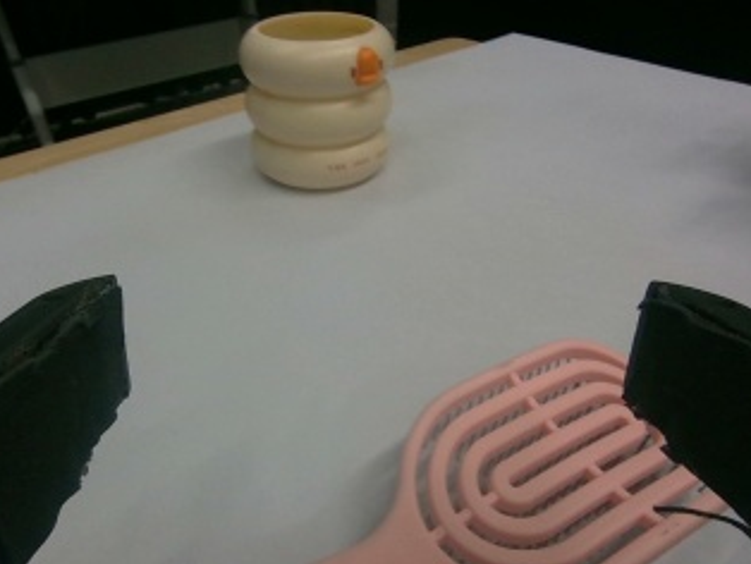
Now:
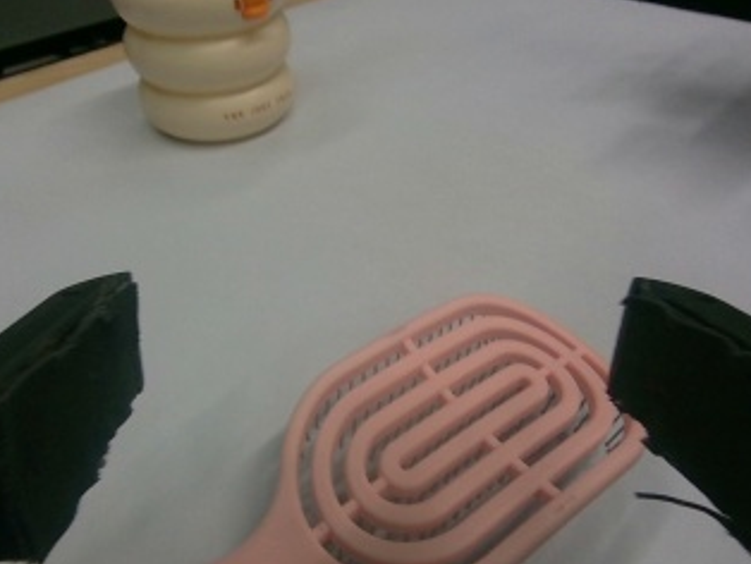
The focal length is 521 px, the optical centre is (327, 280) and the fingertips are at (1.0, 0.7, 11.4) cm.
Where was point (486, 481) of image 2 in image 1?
[591, 504]
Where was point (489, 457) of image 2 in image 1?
[592, 483]
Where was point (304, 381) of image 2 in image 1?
[419, 402]
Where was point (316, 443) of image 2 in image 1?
[433, 456]
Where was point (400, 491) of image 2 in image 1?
[511, 505]
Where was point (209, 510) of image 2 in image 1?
[324, 512]
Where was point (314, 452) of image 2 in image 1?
[431, 464]
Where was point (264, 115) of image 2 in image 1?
[363, 168]
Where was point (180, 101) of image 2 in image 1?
[290, 152]
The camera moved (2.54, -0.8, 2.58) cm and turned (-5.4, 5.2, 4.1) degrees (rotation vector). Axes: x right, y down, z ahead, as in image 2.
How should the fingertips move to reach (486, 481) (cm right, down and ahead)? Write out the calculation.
In image 1: (591, 504)
Lens distortion: small
With the camera's turn undone = (591, 504) rotated by (5.4, -5.2, -4.1) degrees = (539, 424)
Disparity in y = 424 − 481 = -57 px
Pixels from centre = 424 − 280 = 144 px
Depth = (focal length × move down − pixels from centre × move ahead) / disparity = (521 × (-0.8) − 144 × 2.58) / (-57) = (-416.8 − 371.52) / (-57) = -788.32 / (-57) = 13.8 cm
Right of the camera = (x − centre x) × depth / focal length = (486 − 327) × 13.8 / 521 = 4.2 cm
Down from the camera = (y − centre y) × depth / focal length = (481 − 280) × 13.8 / 521 = 5.3 cm
From the fingertips = (right, down, depth) − fingertips = (4.2, 5.3, 13.8) − (1.0, 0.7, 11.4) = (3.2, 4.6, 2.4) cm
Between the fingers? no
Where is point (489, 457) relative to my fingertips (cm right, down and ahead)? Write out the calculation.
In image 1: (592, 483)
Lens distortion: small
With the camera's turn undone = (592, 483) rotated by (5.4, -5.2, -4.1) degrees = (539, 405)
Disparity in y = 405 − 457 = -52 px
Pixels from centre = 405 − 280 = 125 px
Depth = (focal length × move down − pixels from centre × move ahead) / disparity = (521 × (-0.8) − 125 × 2.58) / (-52) = (-416.8 − 322.5) / (-52) = -739.3 / (-52) = 14.2 cm
Right of the camera = (x − centre x) × depth / focal length = (489 − 327) × 14.2 / 521 = 4.4 cm
Down from the camera = (y − centre y) × depth / focal length = (457 − 280) × 14.2 / 521 = 4.8 cm
From the fingertips = (right, down, depth) − fingertips = (4.4, 4.8, 14.2) − (1.0, 0.7, 11.4) = (3.4, 4.1, 2.8) cm
Between the fingers? no
